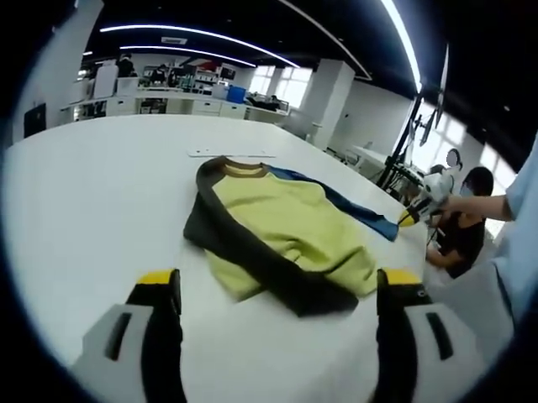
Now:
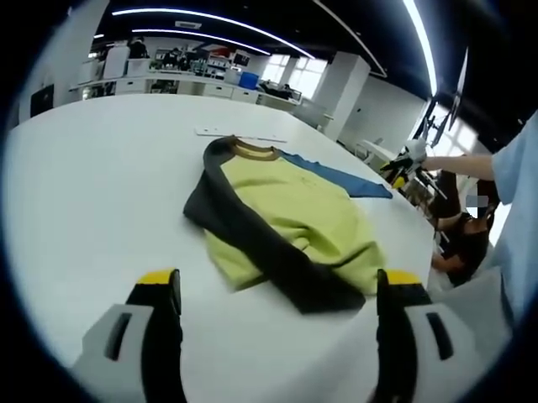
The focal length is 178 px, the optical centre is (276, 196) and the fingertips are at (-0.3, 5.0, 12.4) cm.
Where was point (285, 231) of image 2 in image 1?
[277, 244]
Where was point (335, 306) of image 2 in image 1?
[329, 308]
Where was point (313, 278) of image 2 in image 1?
[307, 284]
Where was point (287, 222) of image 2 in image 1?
[278, 236]
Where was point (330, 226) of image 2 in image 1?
[319, 235]
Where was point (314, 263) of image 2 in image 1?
[306, 271]
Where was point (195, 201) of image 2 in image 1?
[193, 223]
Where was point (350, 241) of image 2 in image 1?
[338, 248]
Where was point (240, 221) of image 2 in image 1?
[236, 239]
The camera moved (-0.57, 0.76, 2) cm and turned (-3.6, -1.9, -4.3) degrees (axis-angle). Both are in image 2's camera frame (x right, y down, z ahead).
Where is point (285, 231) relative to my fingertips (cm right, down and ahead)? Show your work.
Match in image 1: (277, 244)
Lens distortion: small
Without the rotation = (277, 244) rotated by (3.6, 1.9, 4.3) degrees = (280, 232)
Disparity in x = 280 - 285 = -5 px, too small to triangulate
Depth ~ 20.2 cm
Right of the camera = (x - centre x) * depth / focal length = (285 - 276) * 20.2 / 178 = 1.0 cm
Down from the camera = (y - centre y) * depth / focal length = (231 - 196) * 20.2 / 178 = 4.0 cm
Offset = (right, down, depth) - fingertips = (1.0, 4.0, 20.2) - (-0.3, 5.0, 12.4) = (1.3, -1.0, 7.8) cm
Is that point where the fingertips would close? no
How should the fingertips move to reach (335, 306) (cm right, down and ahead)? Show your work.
Match in image 1: (329, 308)
Lens distortion: too large to triangulate
Depth ~ 16.5 cm
Right of the camera ~ 6.6 cm
Down from the camera ~ 12.5 cm
Offset = (right, down, depth) - fingertips = (6.6, 12.5, 16.5) - (-0.3, 5.0, 12.4) = (6.9, 7.5, 4.1) cm
Is that point where the fingertips would close? no
